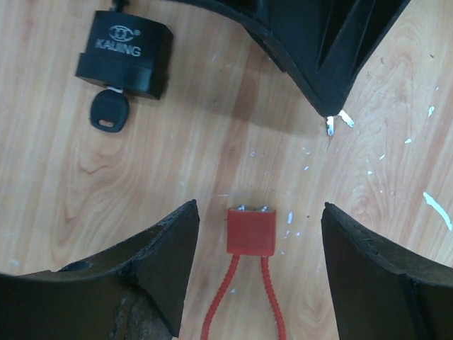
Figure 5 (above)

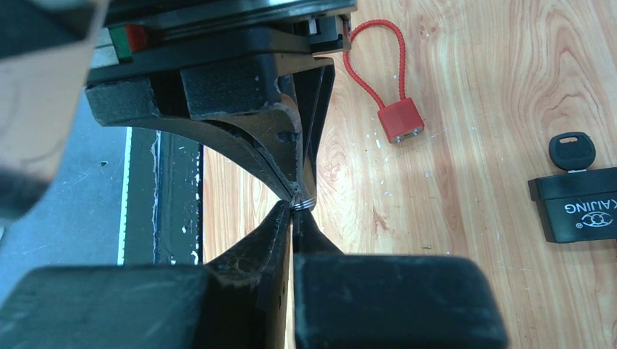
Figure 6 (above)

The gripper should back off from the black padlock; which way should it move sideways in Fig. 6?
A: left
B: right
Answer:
A
